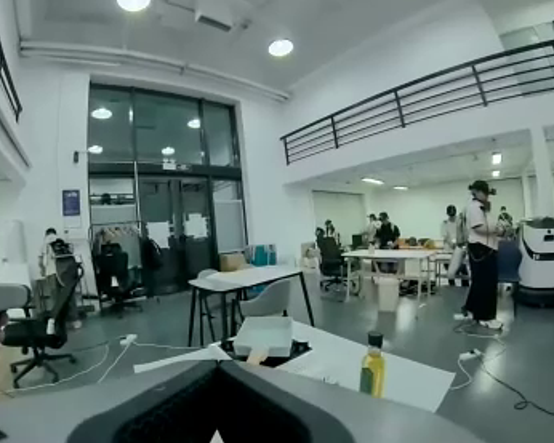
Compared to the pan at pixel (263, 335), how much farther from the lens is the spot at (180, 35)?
Approx. 11 ft.

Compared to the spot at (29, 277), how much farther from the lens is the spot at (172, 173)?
Approx. 8 ft.

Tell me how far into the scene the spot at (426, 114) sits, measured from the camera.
Approx. 13 ft.

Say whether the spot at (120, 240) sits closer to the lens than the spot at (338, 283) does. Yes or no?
Yes.

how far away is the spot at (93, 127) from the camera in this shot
Approx. 12 ft.

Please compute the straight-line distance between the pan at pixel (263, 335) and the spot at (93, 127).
Approx. 17 ft.

